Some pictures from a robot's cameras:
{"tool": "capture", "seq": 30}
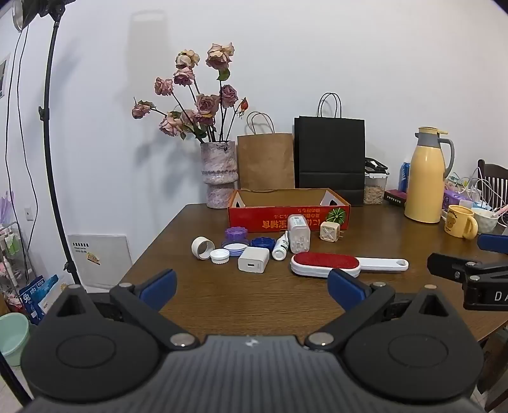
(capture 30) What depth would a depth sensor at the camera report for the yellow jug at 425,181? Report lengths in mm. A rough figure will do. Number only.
600
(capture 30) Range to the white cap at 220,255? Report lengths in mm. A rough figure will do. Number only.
475
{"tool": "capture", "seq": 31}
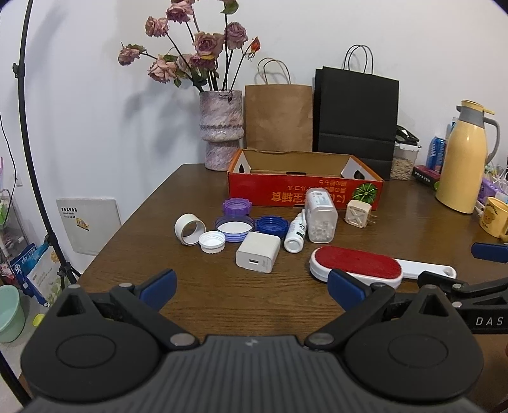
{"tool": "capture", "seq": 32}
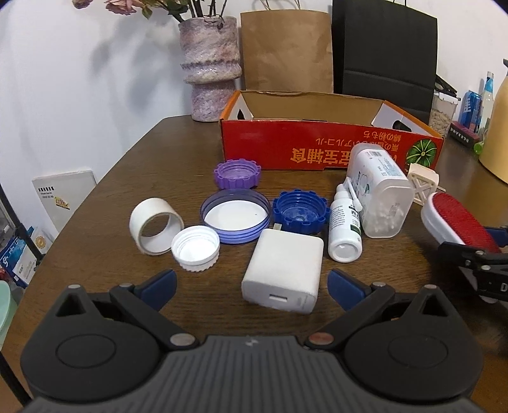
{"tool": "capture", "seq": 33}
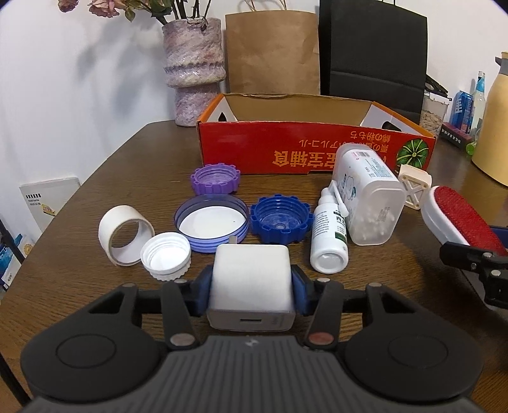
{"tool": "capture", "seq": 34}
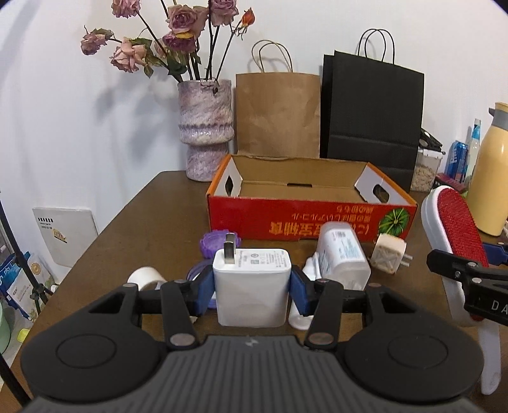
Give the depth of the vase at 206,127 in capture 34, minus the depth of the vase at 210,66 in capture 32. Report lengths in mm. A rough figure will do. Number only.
77
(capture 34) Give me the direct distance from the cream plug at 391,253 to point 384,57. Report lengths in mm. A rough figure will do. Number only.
556
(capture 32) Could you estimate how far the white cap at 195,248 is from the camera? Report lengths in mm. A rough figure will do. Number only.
186
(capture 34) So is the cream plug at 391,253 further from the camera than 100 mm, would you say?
yes
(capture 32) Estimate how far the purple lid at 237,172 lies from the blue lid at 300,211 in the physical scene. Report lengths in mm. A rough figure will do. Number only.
92
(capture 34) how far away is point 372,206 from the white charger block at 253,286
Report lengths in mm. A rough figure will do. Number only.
251
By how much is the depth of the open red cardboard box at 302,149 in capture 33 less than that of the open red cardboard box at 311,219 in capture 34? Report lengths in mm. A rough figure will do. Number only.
56
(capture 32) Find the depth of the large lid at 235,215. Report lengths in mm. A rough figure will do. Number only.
236
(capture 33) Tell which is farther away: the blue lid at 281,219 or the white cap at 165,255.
blue lid
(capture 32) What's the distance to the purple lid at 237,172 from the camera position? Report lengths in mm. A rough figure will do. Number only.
275
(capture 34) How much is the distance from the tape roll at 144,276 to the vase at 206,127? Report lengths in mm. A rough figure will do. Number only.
364
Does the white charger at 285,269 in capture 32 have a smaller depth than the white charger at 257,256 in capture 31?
yes
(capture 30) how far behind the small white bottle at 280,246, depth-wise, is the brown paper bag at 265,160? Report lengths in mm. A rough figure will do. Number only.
364
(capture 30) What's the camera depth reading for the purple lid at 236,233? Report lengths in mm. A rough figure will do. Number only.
573
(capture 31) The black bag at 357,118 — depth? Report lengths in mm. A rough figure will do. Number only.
604
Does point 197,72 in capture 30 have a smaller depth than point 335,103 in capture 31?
no
